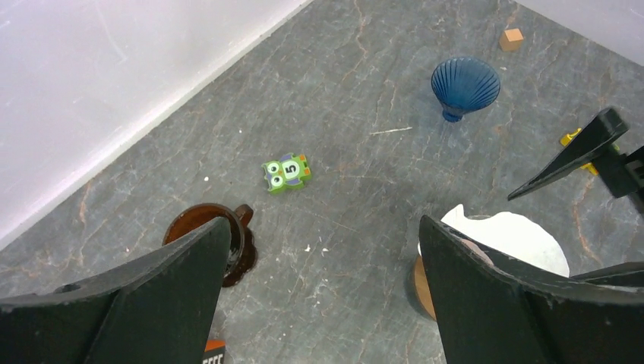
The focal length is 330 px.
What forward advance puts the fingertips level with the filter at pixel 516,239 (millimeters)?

46mm

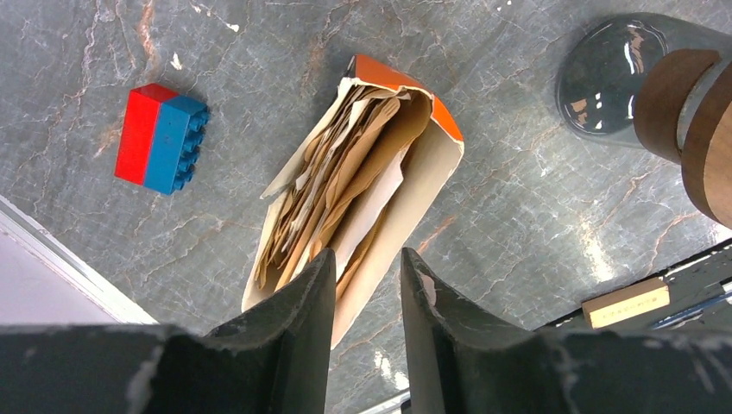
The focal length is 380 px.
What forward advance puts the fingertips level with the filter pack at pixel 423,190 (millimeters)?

32mm

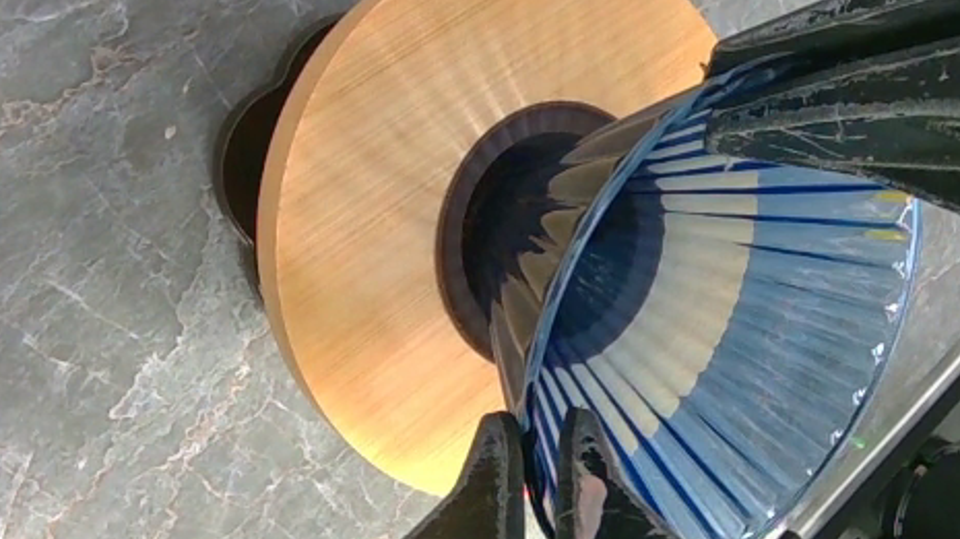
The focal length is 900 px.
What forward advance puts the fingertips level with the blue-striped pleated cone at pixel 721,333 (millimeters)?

41mm

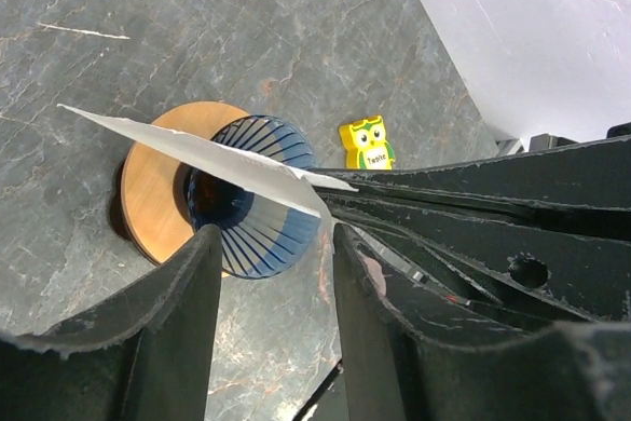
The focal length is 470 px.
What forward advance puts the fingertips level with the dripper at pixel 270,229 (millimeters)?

88mm

